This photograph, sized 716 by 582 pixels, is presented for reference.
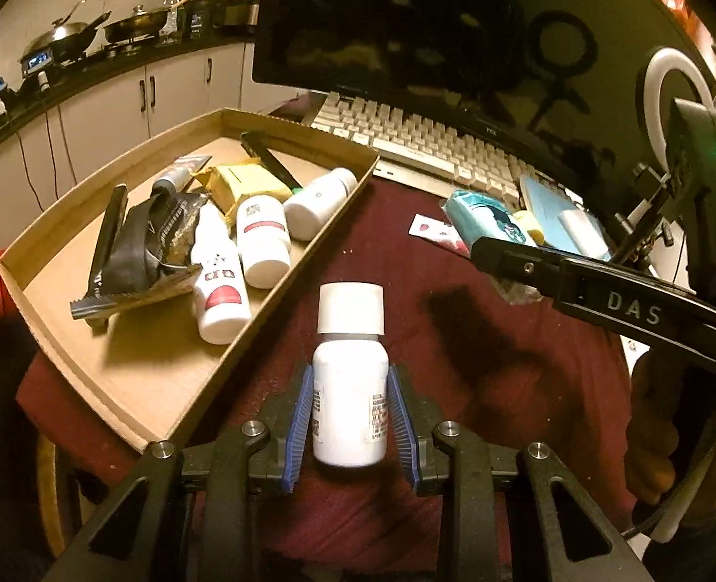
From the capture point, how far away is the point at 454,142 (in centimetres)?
37.1

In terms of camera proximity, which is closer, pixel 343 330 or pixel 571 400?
pixel 343 330

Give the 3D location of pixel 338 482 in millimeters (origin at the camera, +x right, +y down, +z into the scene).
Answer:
(-9, 93, 124)

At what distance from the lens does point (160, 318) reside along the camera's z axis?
0.484 ft

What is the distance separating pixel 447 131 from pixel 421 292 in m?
0.297

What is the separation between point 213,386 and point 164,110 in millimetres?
1259

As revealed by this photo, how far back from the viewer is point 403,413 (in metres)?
0.087

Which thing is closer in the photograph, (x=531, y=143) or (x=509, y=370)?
(x=509, y=370)

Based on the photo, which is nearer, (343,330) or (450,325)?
(343,330)

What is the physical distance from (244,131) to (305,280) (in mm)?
225

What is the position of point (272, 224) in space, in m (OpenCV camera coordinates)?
(-0.051, -0.040, 0.172)

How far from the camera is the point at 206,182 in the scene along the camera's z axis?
0.701 feet

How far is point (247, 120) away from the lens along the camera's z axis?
28.6 centimetres

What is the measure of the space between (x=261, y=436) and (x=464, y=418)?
135 millimetres

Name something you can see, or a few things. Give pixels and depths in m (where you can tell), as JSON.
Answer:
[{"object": "yellow packet", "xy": [241, 188], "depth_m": 0.191}, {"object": "white pill bottle", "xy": [350, 378], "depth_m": 0.105}, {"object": "cardboard tray", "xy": [275, 300]}, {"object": "black pouch", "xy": [148, 247], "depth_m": 0.121}]

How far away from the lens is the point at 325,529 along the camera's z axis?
0.107 m

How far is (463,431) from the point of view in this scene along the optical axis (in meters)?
0.076

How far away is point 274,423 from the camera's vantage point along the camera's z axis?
8.1 centimetres
